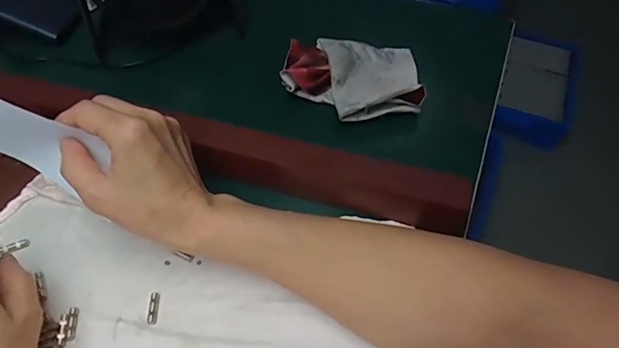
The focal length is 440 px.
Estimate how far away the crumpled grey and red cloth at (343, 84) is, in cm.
40.1
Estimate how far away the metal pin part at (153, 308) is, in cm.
29.0
